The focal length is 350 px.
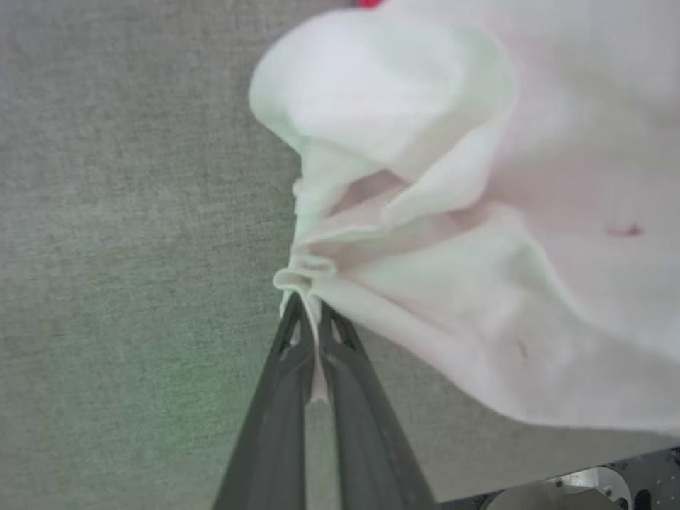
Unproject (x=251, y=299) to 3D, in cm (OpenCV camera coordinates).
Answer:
(-2.9, 1.4, 11.2)

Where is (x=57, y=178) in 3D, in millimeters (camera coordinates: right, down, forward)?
(-91, -24, 103)

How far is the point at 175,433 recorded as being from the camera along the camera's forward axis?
0.378ft

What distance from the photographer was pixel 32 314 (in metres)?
0.106

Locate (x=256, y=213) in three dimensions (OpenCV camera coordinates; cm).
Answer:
(-2.7, -1.3, 11.0)

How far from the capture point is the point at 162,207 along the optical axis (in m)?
0.107

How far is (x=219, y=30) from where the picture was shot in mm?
104

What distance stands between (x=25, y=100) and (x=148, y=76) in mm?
41

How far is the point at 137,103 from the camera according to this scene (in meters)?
0.104

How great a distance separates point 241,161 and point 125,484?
0.118m

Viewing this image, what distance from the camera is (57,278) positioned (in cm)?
10.6

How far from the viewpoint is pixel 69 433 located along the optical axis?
0.111 m

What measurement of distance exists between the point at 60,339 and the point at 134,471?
0.052 metres

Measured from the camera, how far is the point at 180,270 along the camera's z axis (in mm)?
109

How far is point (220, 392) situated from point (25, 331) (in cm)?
6.7

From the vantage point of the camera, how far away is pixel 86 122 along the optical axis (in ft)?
0.337

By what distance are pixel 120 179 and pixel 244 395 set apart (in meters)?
0.081

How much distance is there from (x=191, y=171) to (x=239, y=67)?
3.6 centimetres
